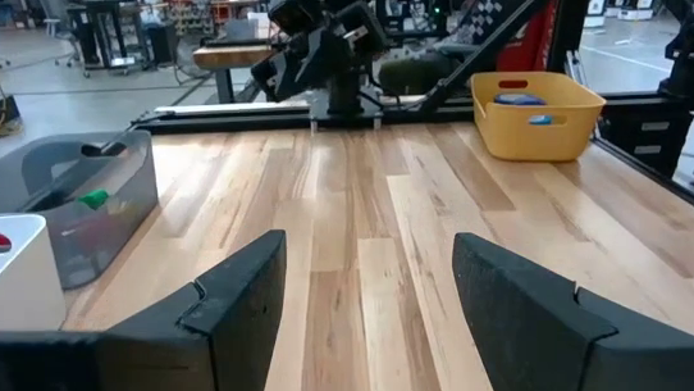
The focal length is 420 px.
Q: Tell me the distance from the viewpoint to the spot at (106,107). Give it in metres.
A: Its depth is about 3.843 m.
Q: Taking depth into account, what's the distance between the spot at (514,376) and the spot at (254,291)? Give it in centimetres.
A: It comes to 5.2 cm.
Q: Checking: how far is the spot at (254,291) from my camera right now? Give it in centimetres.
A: It's 7.7 cm away.
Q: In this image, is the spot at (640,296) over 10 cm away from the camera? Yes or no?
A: Yes
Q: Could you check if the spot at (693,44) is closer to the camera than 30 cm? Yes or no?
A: No
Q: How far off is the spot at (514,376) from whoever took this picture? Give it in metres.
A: Its depth is about 0.080 m.
